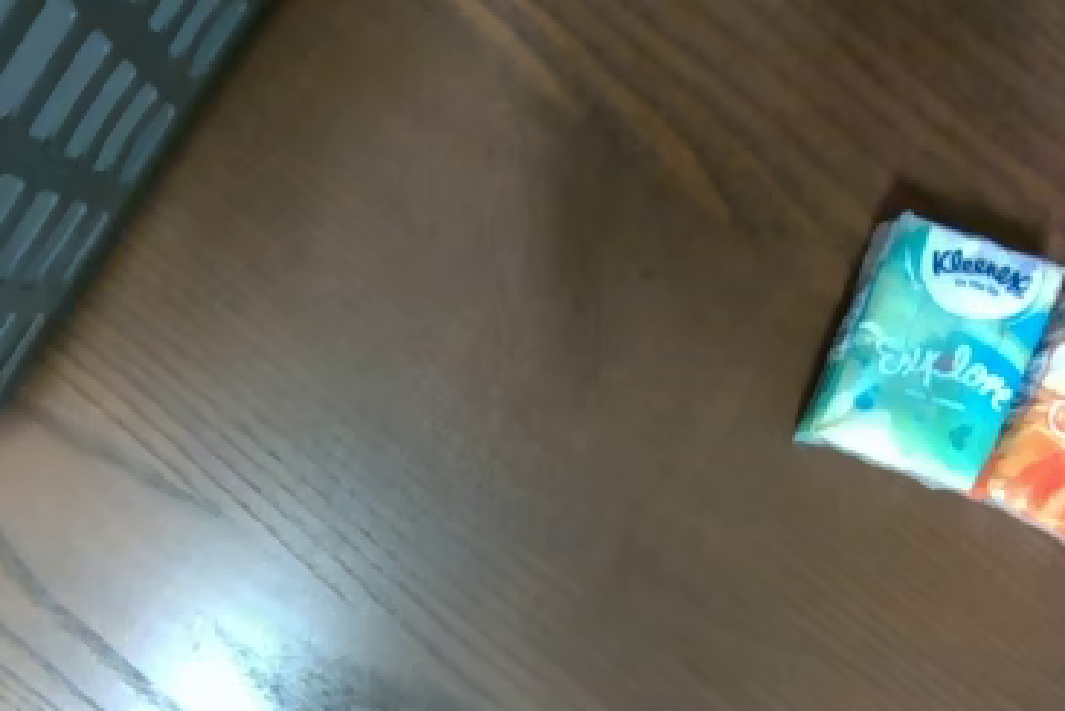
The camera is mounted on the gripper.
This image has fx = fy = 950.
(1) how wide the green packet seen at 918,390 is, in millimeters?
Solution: 54 mm
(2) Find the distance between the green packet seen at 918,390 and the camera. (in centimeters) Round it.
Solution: 28 cm
